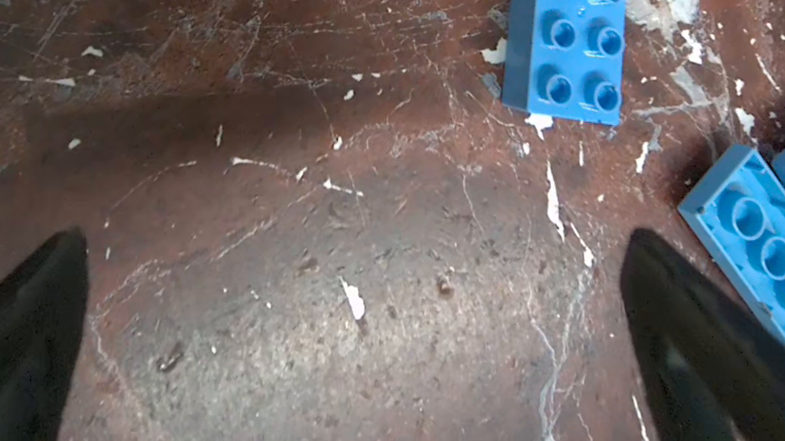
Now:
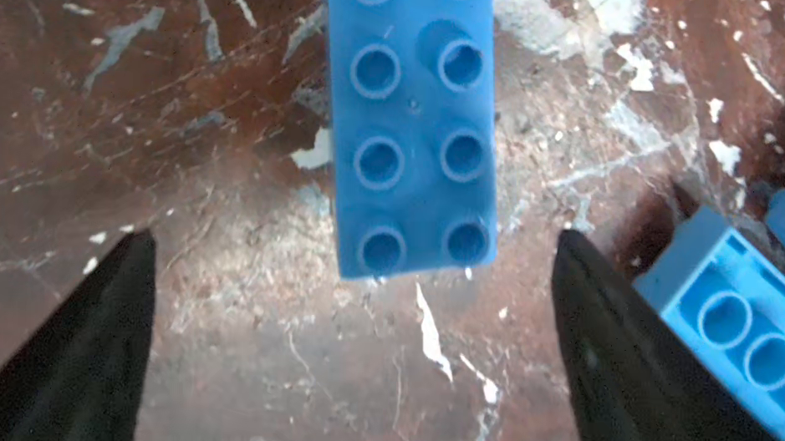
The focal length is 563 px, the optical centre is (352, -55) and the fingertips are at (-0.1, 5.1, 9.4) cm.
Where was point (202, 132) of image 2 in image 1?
[432, 22]
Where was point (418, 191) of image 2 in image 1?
[582, 59]
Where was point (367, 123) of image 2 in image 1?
[557, 13]
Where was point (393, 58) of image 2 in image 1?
out of view
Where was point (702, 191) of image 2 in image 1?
[730, 141]
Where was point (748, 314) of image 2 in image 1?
[764, 216]
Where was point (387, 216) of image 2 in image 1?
[564, 70]
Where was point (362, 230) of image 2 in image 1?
[549, 74]
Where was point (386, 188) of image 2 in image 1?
[566, 51]
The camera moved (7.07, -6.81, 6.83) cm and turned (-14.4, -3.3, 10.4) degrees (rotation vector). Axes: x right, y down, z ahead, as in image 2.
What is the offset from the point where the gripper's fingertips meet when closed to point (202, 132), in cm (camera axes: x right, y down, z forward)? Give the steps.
Same point in image 1: (432, 22)
Lens distortion: small
Corrected for the turn = (432, 22) rotated by (14.4, 3.3, -10.4) degrees = (465, -138)
Parallax in y = -138 - 132 = -270 px
Pixels from centre = -138 - (-55) = -83 px
Depth = (focal length · move down - pixels from centre · move ahead) / parallax = (563 · (-6.81) - (-83) · 6.83) / (-270) = (-3834.03 - (-566.89)) / (-270) = -3267.14 / (-270) = 12.1 cm
Right of the camera ≈ -3.2 cm
Down from the camera ≈ 3.8 cm
From the fingertips = (right, down, depth) - fingertips = (-3.2, 3.8, 12.1) - (-0.1, 5.1, 9.4) = (-3.1, -1.3, 2.7) cm
Is that point where the fingertips would close? no
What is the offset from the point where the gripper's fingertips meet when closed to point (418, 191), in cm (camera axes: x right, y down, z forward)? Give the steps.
Same point in image 1: (582, 59)
Lens distortion: small
Corrected for the turn = (582, 59) rotated by (14.4, 3.3, -10.4) degrees = (623, -129)
Parallax in y = -129 - 191 = -320 px
Pixels from centre = -129 - (-55) = -74 px
Depth = (focal length · move down - pixels from centre · move ahead) / parallax = (563 · (-6.81) - (-74) · 6.83) / (-320) = (-3834.03 - (-505.42)) / (-320) = -3328.61 / (-320) = 10.4 cm
Right of the camera ≈ 1.2 cm
Down from the camera ≈ 4.3 cm
From the fingertips = (right, down, depth) - fingertips = (1.2, 4.3, 10.4) - (-0.1, 5.1, 9.4) = (1.3, -0.8, 1.0) cm
Is that point where the fingertips would close? maybe
